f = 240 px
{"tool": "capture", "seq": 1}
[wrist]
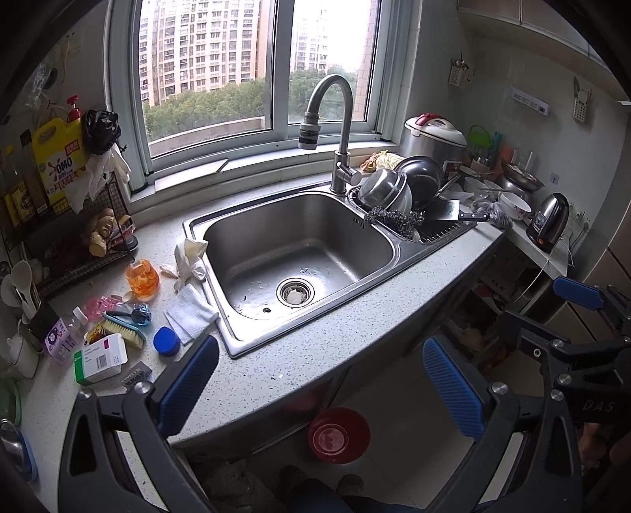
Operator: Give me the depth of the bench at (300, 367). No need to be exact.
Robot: It's about 13 inches away.
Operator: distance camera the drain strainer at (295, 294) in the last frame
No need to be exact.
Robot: The drain strainer at (295, 294) in the last frame sits about 27 inches away.
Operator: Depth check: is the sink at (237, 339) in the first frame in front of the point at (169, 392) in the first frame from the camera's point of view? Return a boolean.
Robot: false
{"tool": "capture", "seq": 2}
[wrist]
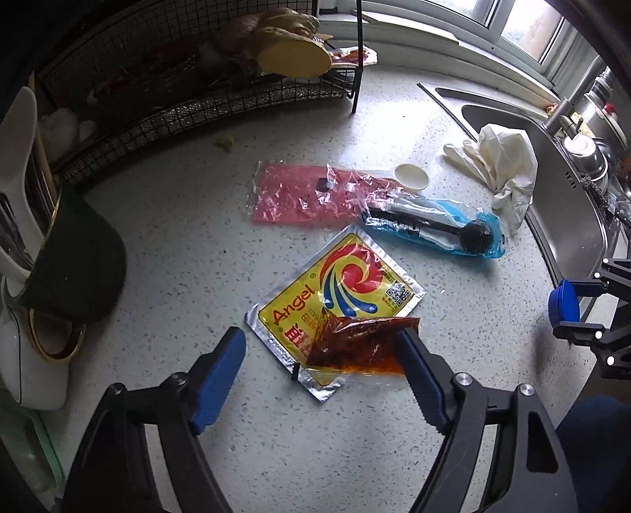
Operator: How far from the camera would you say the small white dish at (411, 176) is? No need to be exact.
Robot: 7 inches.
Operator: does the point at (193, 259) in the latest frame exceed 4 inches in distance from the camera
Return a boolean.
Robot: true
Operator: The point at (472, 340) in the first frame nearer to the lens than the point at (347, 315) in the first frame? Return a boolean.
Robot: false
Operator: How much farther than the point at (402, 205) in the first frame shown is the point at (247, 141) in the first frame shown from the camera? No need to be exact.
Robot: About 4 inches.
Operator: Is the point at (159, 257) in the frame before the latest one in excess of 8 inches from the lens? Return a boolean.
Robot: true
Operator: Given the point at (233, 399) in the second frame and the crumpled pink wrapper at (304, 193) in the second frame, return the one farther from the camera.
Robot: The crumpled pink wrapper at (304, 193) in the second frame is further away.
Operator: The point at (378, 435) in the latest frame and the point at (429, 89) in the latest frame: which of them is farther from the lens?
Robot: Probably the point at (429, 89) in the latest frame.
